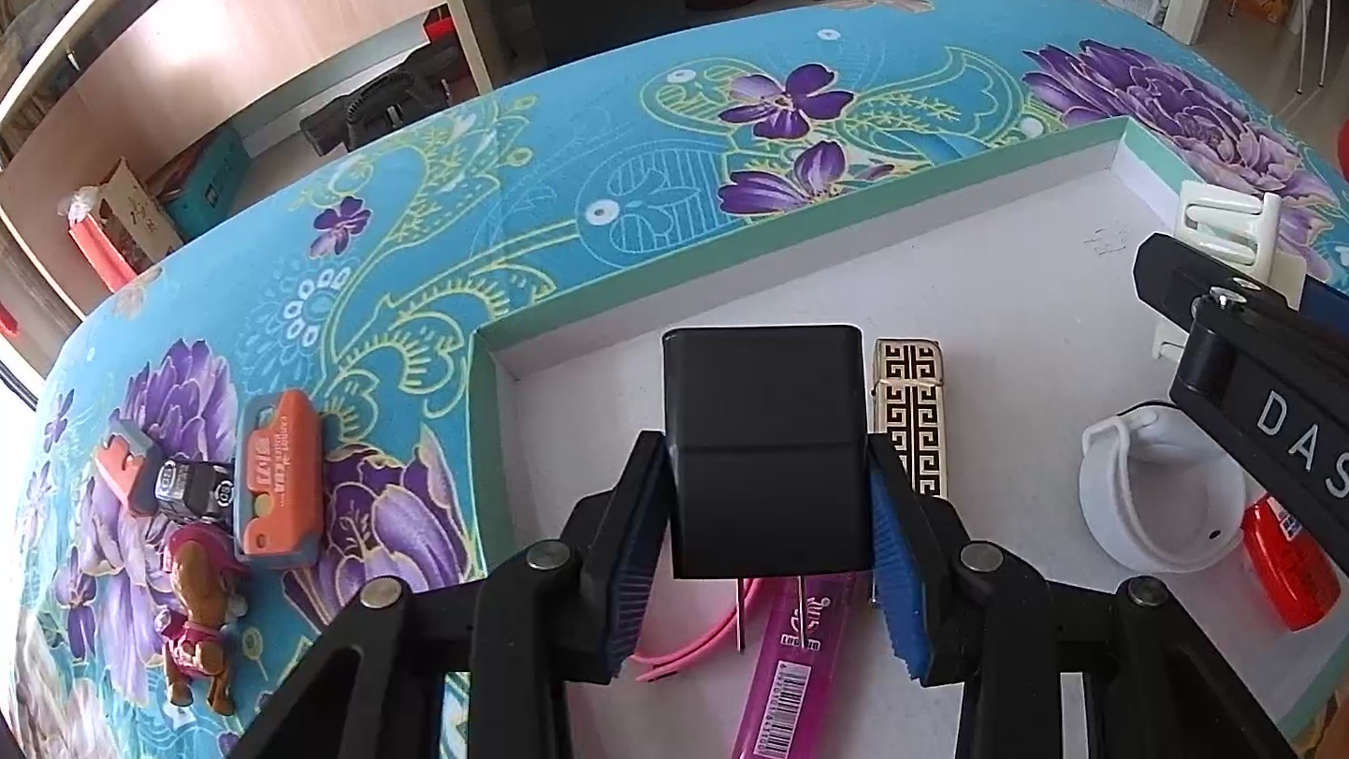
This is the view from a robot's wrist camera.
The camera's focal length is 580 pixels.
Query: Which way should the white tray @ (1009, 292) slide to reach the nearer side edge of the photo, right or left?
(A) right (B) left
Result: A
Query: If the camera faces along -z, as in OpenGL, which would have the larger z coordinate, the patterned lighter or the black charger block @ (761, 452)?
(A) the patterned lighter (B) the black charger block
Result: B
